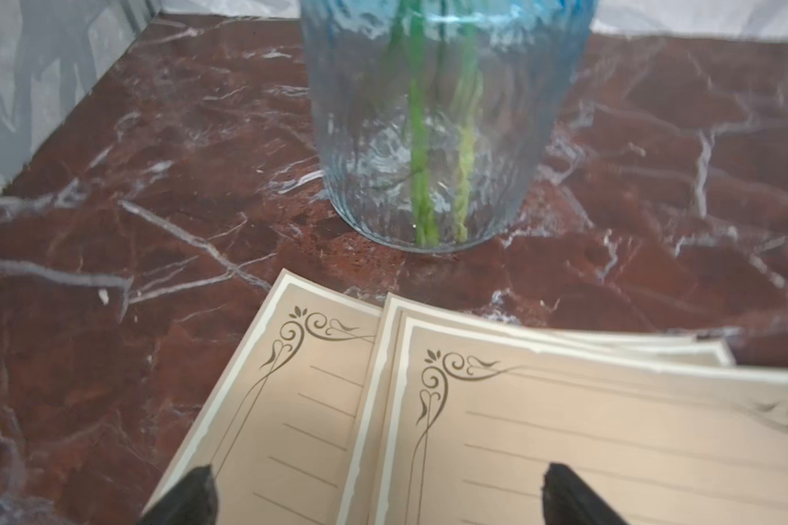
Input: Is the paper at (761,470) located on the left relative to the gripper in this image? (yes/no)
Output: no
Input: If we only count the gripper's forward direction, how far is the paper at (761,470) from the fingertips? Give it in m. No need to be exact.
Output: approximately 0.03 m
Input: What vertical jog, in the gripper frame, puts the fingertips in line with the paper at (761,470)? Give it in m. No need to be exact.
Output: 0.04 m down
